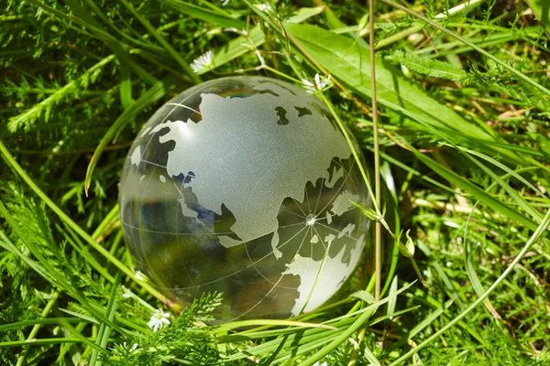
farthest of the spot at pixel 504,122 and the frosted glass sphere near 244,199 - the spot at pixel 504,122
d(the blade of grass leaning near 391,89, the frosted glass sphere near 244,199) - 8.3 cm
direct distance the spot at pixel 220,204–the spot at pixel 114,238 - 9.3 cm
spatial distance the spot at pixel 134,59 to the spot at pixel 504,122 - 14.4 cm
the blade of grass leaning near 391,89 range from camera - 30.2 cm
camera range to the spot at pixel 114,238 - 32.8 cm
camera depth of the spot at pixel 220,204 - 24.9 cm
